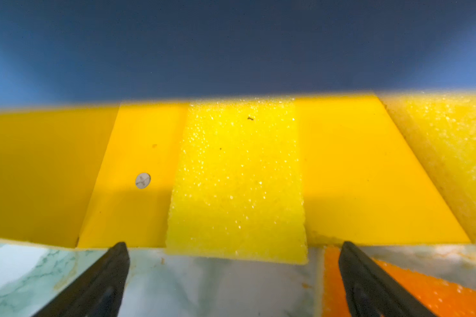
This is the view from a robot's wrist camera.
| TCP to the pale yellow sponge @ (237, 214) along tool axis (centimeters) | 1.6 |
